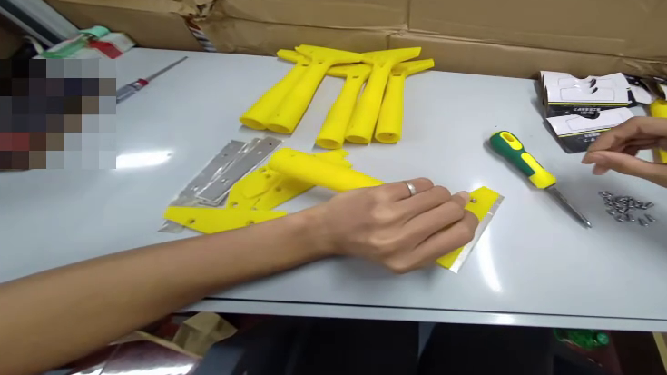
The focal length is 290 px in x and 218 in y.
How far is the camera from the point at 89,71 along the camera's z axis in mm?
429

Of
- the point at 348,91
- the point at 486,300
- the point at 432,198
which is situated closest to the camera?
the point at 432,198

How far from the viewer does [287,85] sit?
0.37 metres

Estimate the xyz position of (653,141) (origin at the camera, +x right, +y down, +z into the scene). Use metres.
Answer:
(0.259, -0.045, 0.168)

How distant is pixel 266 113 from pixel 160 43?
273 millimetres

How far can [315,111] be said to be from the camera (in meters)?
0.38

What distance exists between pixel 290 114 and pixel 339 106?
0.06 meters

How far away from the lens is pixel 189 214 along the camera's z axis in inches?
12.84

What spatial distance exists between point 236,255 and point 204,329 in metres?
0.76

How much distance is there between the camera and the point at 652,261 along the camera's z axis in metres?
0.20

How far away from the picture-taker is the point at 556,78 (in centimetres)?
29.5

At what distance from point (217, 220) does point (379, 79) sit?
0.841 feet

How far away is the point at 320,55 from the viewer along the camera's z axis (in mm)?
388

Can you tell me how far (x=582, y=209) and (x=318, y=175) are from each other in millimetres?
258

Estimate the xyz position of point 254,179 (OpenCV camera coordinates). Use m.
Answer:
(-0.071, -0.014, 0.329)

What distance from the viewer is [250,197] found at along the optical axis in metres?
0.32

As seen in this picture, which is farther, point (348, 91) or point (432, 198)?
point (348, 91)

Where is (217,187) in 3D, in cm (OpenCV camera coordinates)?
(-10.3, -0.4, 33.8)

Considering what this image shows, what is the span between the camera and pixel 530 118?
0.30m

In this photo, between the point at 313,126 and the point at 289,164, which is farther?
the point at 313,126

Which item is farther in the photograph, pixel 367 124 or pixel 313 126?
pixel 313 126

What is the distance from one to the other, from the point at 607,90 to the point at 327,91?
369 millimetres

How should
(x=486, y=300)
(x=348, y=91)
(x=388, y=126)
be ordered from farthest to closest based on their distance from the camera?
(x=348, y=91) > (x=388, y=126) > (x=486, y=300)
